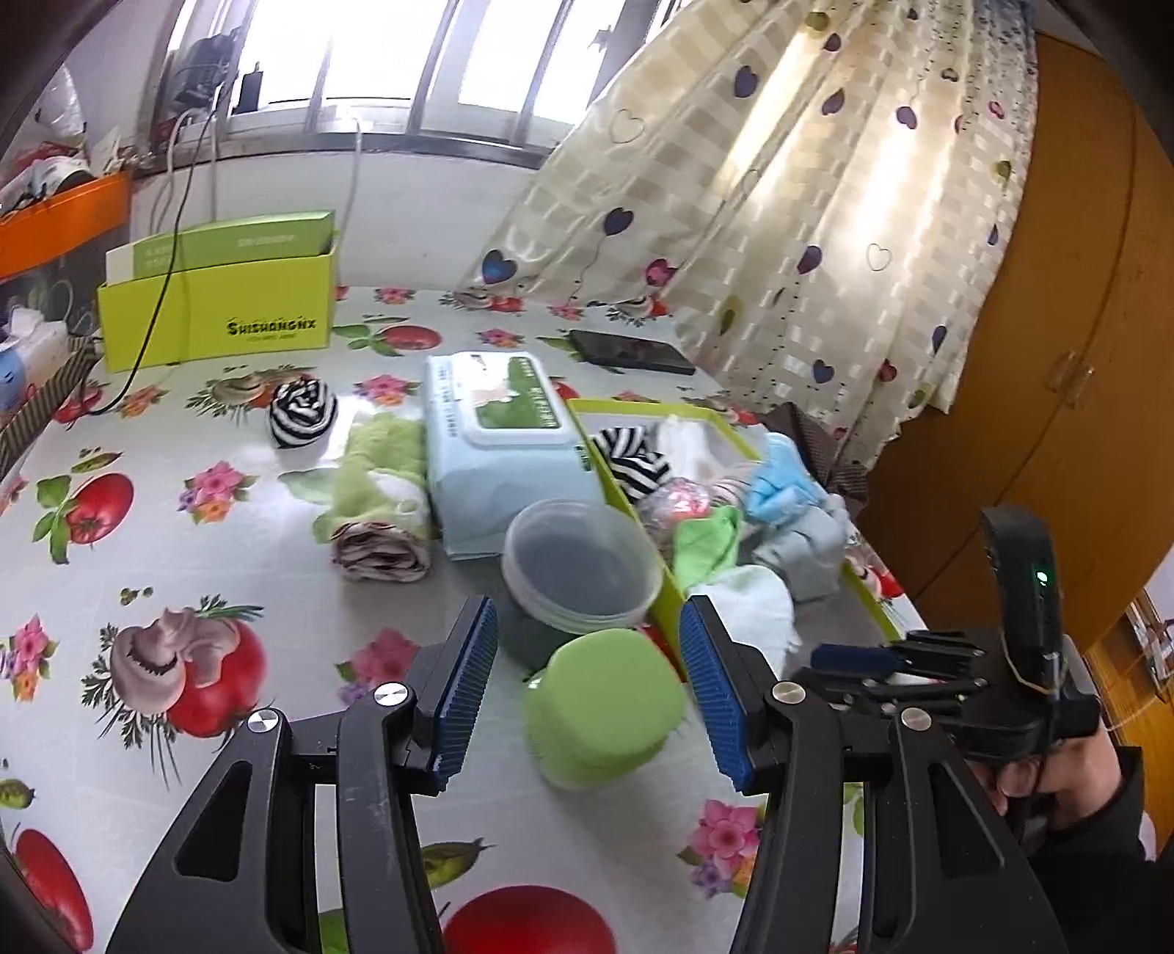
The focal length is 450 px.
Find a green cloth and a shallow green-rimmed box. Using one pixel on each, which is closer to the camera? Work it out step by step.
Green cloth: pixel (703, 544), depth ≈ 23.8 cm
Shallow green-rimmed box: pixel (601, 409), depth ≈ 35.6 cm
Depths: 23.8 < 35.6
Answer: green cloth
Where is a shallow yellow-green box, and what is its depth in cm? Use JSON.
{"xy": [275, 303], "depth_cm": 32.1}
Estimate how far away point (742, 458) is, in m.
0.38
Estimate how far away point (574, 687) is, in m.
0.14
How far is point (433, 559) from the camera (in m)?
0.24
